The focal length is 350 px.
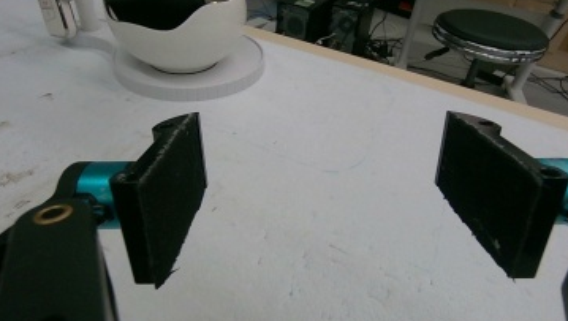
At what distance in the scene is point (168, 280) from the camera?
20.1 centimetres

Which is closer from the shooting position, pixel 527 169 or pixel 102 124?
pixel 527 169

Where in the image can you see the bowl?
(174,38)

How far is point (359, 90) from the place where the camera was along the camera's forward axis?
382mm

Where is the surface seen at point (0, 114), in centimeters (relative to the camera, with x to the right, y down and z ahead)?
(-24.9, -4.1, 30.7)

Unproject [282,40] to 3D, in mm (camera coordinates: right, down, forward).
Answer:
(-2, -177, 502)

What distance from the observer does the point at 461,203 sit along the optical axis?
99 millimetres

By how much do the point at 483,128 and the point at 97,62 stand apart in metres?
0.412

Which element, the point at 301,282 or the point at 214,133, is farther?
the point at 214,133

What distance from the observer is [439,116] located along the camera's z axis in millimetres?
354

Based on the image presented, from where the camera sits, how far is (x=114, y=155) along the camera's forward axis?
10.90 inches

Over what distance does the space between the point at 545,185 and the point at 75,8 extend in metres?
0.493

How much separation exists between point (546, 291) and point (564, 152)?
7.05 inches

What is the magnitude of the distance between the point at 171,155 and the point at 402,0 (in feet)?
9.522

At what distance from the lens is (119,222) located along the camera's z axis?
75 mm

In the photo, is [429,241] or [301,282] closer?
[301,282]

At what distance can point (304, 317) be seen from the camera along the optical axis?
190 mm

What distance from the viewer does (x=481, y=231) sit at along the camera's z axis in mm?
90
